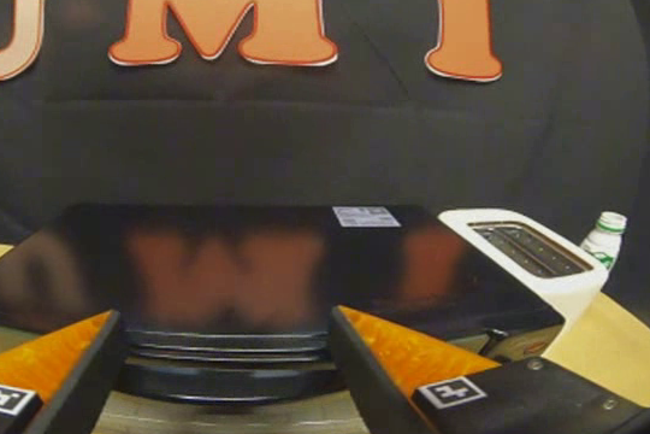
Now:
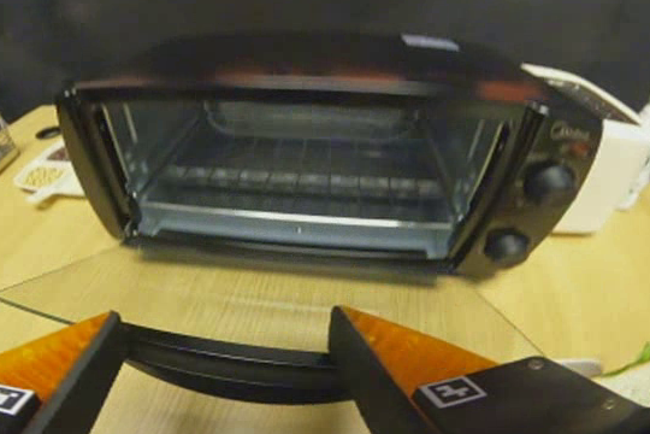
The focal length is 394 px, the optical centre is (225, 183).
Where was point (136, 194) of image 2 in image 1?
hidden
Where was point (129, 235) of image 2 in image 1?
hidden
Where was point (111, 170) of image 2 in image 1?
hidden
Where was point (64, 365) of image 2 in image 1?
on the gripper
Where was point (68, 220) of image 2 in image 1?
out of view
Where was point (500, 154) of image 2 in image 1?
hidden
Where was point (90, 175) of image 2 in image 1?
out of view
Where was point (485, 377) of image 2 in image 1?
on the gripper
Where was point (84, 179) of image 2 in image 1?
out of view
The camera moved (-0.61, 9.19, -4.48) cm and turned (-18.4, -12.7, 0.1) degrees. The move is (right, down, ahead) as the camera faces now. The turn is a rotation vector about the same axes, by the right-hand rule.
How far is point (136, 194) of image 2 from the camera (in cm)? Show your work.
Match in image 1: hidden, so can't triangulate
Estimated depth ≈ 36.4 cm
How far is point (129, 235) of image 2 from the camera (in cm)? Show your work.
Match in image 1: hidden, so can't triangulate
Estimated depth ≈ 38.1 cm
